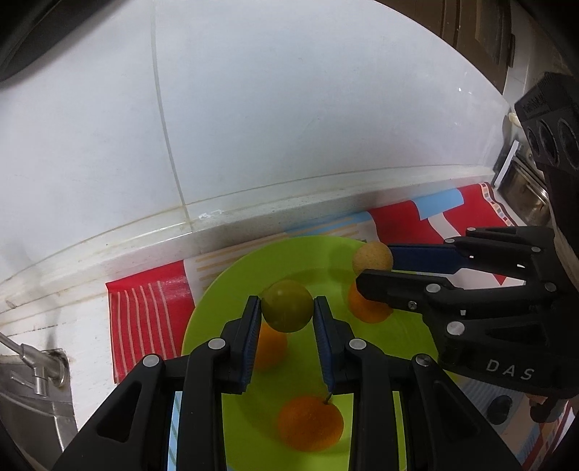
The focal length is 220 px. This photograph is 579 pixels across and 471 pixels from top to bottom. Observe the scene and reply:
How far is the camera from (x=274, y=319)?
10.8 cm

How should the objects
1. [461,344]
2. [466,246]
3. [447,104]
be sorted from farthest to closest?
[447,104] → [466,246] → [461,344]

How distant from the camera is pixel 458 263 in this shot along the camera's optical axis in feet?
0.34

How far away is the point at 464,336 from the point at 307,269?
144 millimetres

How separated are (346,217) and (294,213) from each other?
0.201ft

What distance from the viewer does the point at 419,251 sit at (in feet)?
0.39

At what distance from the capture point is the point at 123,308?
149 millimetres

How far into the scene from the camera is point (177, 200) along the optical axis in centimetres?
16.3

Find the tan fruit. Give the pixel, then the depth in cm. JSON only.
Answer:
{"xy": [372, 258], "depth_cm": 12.9}

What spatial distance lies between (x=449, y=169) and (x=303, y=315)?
36.1 cm

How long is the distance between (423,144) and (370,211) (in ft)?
0.40

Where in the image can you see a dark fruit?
[501,419]

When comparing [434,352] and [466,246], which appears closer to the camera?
[466,246]

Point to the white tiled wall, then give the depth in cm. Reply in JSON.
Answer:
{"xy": [253, 127], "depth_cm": 14.6}

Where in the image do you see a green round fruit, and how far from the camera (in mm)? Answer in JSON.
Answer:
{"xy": [287, 305], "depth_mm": 107}

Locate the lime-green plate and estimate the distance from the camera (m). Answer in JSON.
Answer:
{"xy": [232, 290], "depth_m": 0.168}

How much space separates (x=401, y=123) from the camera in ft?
0.62

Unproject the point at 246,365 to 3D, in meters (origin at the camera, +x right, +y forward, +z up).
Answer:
(-0.015, 0.071, -0.043)

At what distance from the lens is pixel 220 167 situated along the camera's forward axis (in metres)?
0.16

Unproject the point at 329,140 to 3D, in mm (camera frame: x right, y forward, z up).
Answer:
(38, 179, 94)

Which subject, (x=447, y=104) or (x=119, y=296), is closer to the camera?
(x=119, y=296)

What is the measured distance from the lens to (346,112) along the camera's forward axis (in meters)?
0.16
